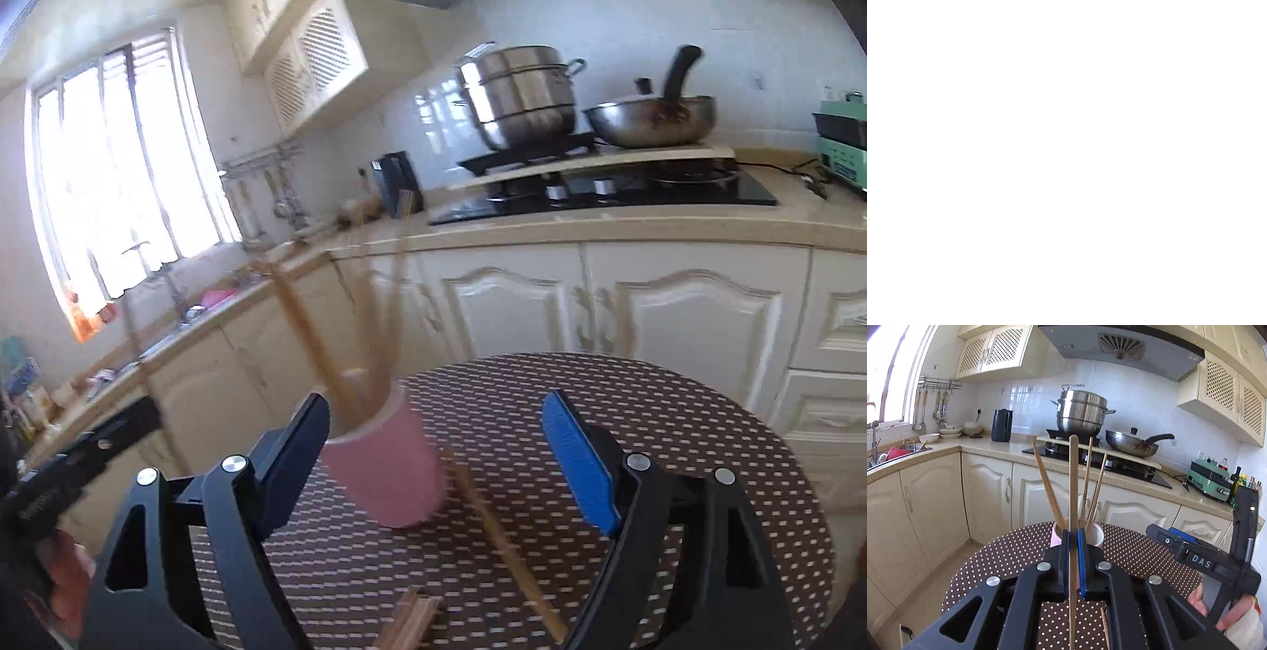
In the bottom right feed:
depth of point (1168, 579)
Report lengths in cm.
28 centimeters
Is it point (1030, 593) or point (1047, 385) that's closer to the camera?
point (1030, 593)
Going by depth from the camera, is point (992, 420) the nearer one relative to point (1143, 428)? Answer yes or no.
no
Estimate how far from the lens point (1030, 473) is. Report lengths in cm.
75 centimeters
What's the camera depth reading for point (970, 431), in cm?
119 centimeters
